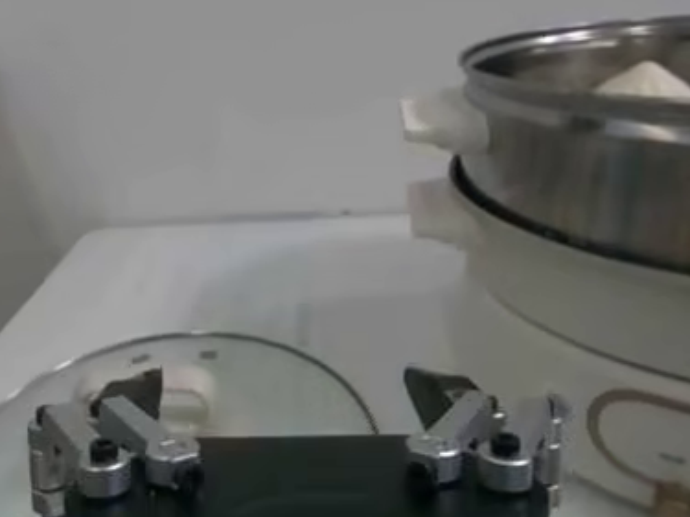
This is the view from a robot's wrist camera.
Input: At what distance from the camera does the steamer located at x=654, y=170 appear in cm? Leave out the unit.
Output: 27.1
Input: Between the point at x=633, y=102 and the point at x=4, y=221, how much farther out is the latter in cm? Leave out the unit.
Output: 44.4
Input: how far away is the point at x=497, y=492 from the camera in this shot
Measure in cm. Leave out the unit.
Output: 16.3
